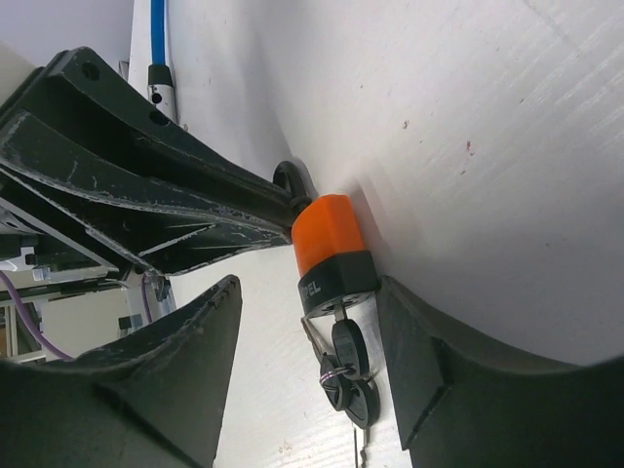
### Compute the depth of the spot at column 491, row 362 in camera coordinates. Give it in m. Return JSON.
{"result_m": 0.066}

### Compute the depth of the spot at column 6, row 316 in camera coordinates. Give it in m. Return JSON.
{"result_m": 2.144}

### Compute the depth of the spot at column 335, row 420 in camera coordinates. Give it in m. Return JSON.
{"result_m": 0.194}

### Compute the depth of the spot at column 53, row 292 in camera coordinates. Give it in m. Return JSON.
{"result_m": 2.382}

### Compute the depth of the spot at column 494, row 185 in camera coordinates. Give it in m. Return JSON.
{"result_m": 0.109}

### Compute the depth of the spot at column 255, row 406 in camera coordinates. Give it in m. Return JSON.
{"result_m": 0.284}

### what depth is the spot at column 131, row 301 at
Give it in m. Return JSON.
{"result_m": 0.901}

